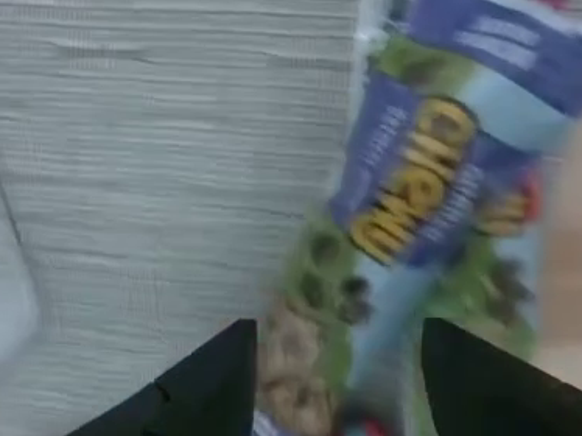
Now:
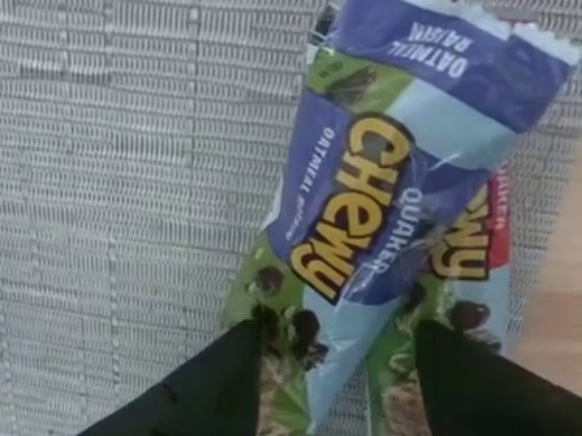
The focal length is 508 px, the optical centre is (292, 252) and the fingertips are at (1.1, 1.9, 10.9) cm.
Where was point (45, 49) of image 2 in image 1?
[83, 28]
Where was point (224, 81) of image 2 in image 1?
[260, 49]
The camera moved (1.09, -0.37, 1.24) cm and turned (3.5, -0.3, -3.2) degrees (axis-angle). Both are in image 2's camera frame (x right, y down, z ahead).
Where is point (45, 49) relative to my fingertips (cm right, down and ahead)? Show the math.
Match in image 1: (83, 28)
Lens distortion: small
Corrected for the turn = (83, 28) rotated by (-3.5, 0.3, 3.2) degrees = (103, 54)
Parallax in x = 103 - 45 = 58 px
Pixels from centre = 103 - 292 = -189 px
Depth = (focal length * move right - pixels from centre * move ahead) / parallax = (508 * 1.09 - (-189) * 1.24) / 58 = (553.72 - (-234.36)) / 58 = 788.08 / 58 = 13.6 cm
Right of the camera = (x - centre x) * depth / focal length = (45 - 292) * 13.6 / 508 = -6.6 cm
Down from the camera = (y - centre y) * depth / focal length = (49 - 252) * 13.6 / 508 = -5.4 cm
From the fingertips = (right, down, depth) - fingertips = (-6.6, -5.4, 13.6) - (1.1, 1.9, 10.9) = (-7.7, -7.3, 2.7) cm
Between the fingers? no
